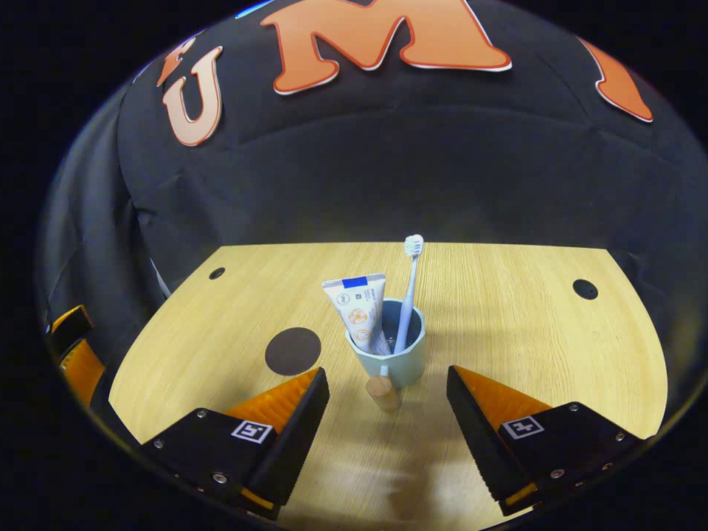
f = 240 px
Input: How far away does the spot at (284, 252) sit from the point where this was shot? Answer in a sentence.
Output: Seen from the camera, the spot at (284, 252) lies at a depth of 60.8 centimeters.
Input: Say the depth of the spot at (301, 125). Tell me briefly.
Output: The spot at (301, 125) is at a depth of 34.6 centimeters.
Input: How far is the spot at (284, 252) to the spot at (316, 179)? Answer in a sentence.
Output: The vector from the spot at (284, 252) to the spot at (316, 179) has a length of 25.2 centimeters.
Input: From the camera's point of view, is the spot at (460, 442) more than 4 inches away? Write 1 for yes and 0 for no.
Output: 1
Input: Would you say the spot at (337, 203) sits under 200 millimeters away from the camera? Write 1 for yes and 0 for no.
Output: 0
